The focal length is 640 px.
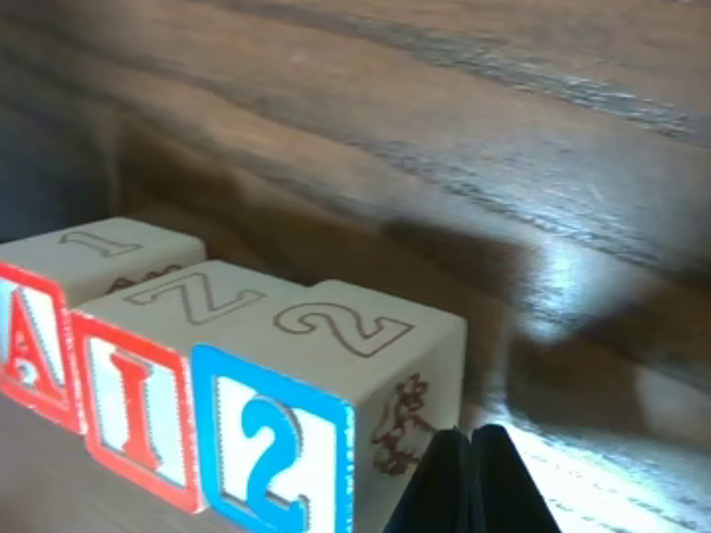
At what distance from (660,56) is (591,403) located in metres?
0.051

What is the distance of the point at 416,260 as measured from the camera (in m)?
0.106

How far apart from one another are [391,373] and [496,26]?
5.0 centimetres

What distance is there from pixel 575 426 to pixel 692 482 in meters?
0.018

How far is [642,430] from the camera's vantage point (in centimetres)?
9.0

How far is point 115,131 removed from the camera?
0.146m

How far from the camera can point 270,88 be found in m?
0.115

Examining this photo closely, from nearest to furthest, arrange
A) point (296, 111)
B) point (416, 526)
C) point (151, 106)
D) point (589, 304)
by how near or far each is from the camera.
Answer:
point (416, 526)
point (589, 304)
point (296, 111)
point (151, 106)

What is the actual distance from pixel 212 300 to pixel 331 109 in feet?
0.122

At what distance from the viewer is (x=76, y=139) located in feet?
0.509

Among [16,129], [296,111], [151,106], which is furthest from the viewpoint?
[16,129]

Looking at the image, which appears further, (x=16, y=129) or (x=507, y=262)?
(x=16, y=129)

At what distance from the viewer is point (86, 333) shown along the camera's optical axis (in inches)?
4.40

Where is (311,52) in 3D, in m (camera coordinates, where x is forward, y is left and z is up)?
(0.108, 0.007, 0.036)

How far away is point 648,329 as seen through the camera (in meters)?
0.085

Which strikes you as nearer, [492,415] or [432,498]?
[432,498]

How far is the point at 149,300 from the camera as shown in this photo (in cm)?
11.4

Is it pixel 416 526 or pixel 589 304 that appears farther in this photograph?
pixel 589 304

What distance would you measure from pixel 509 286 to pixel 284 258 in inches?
1.84

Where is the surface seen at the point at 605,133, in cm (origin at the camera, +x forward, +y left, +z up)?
(8.1, -3.3, 1.8)

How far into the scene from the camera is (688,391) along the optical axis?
0.275ft

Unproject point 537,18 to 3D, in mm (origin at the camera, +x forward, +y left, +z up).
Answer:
(82, -24, 33)
